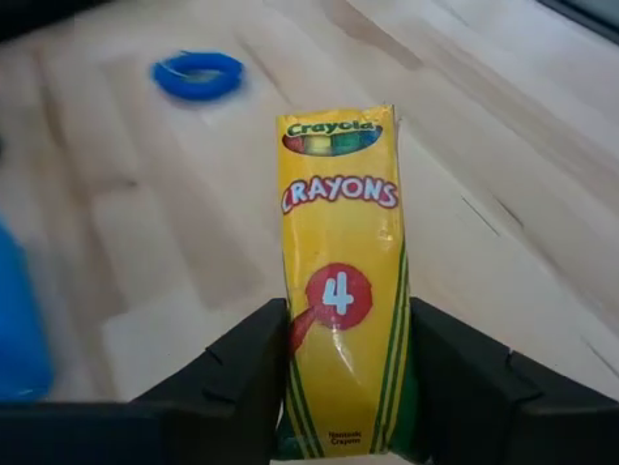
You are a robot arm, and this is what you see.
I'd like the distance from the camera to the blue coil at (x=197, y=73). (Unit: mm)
272 mm.
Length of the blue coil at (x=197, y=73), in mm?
57 mm.
